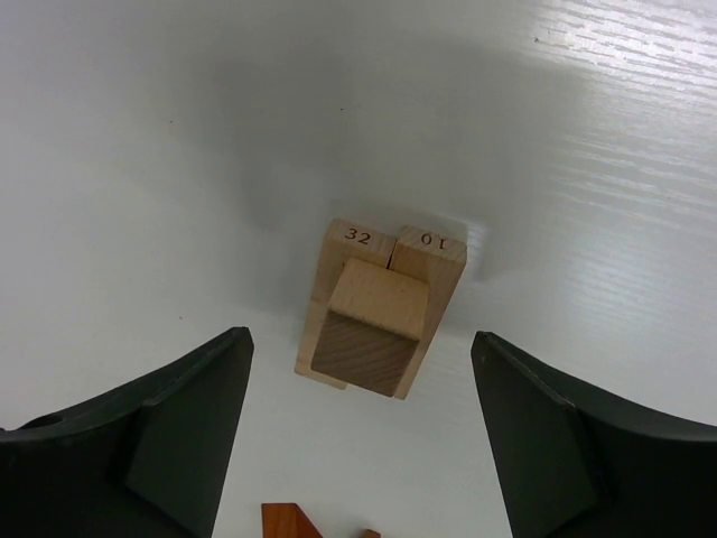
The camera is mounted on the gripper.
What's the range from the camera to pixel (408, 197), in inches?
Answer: approx. 6.1 in
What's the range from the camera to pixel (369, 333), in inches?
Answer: approx. 5.3 in
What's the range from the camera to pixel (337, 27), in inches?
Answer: approx. 5.1 in
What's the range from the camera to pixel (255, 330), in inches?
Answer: approx. 8.2 in
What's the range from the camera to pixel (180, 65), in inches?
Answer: approx. 5.7 in
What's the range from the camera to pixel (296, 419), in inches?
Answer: approx. 9.4 in
